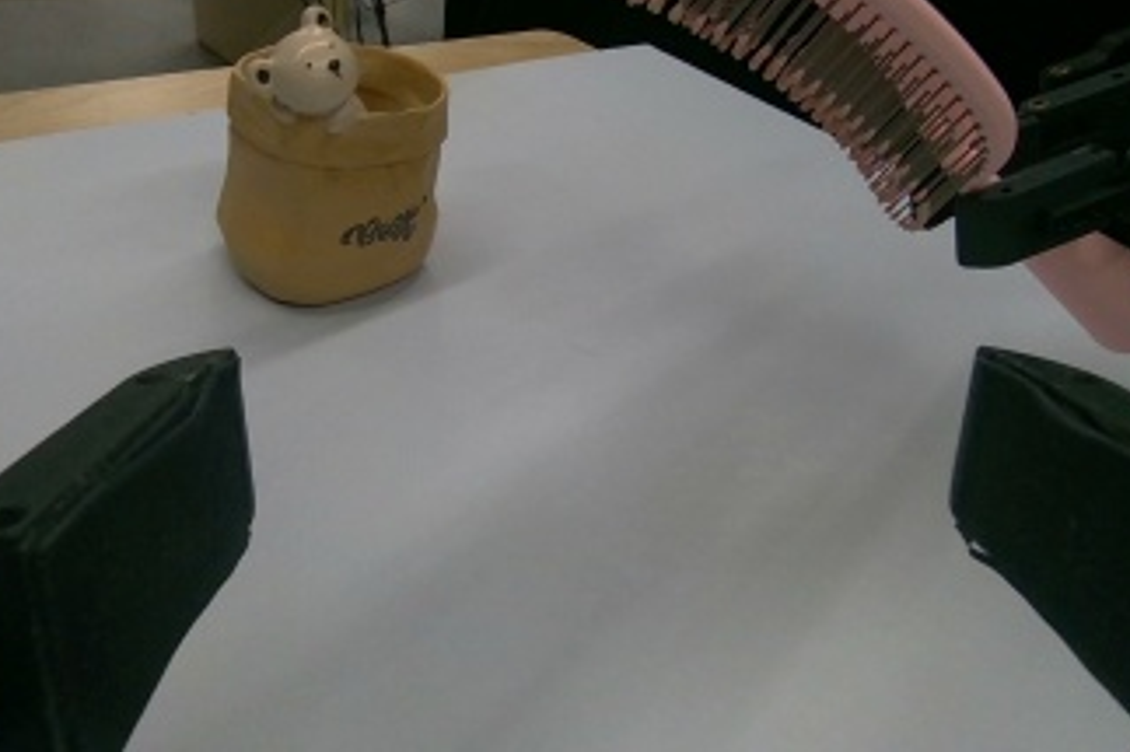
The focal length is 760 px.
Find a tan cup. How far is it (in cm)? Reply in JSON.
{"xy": [327, 211], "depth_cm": 26.5}
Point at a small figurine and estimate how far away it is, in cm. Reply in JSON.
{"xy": [306, 71], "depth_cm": 22.9}
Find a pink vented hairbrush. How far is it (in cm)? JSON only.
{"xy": [869, 96], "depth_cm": 18.5}
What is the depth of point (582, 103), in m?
0.516
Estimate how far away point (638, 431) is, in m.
0.274
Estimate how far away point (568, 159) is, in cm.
44.2
